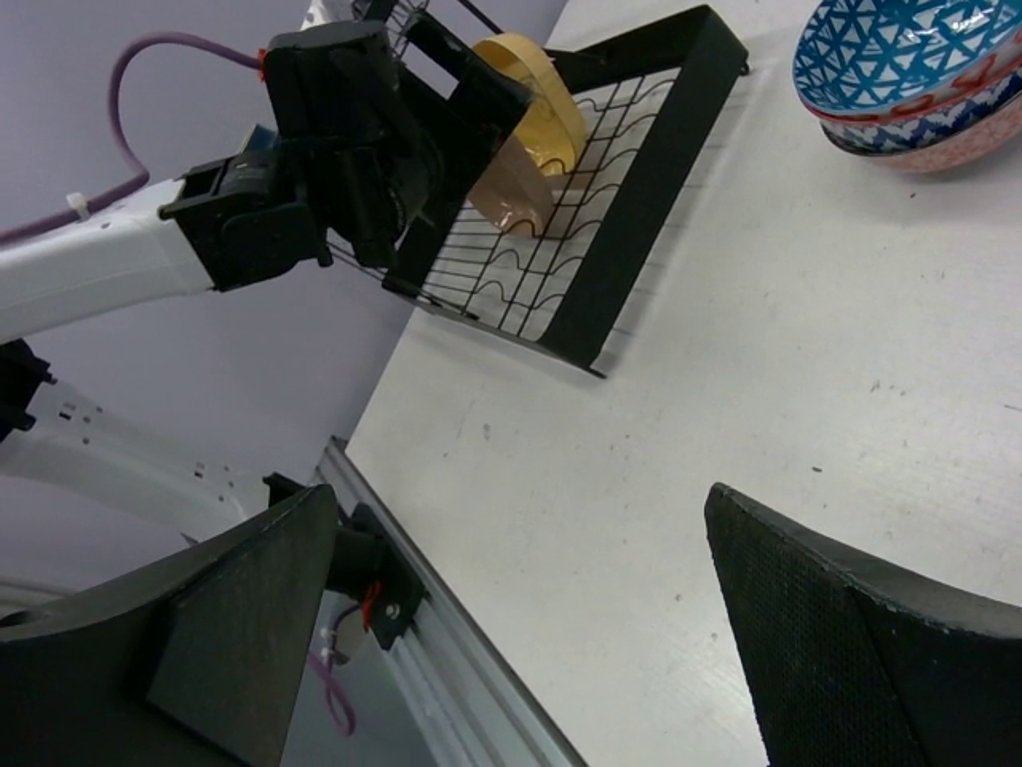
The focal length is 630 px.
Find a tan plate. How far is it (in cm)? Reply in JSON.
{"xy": [551, 128], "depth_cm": 60.0}
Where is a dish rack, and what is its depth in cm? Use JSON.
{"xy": [650, 87], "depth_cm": 57.2}
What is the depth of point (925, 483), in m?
0.287
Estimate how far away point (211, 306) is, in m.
0.780
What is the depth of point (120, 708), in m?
0.070
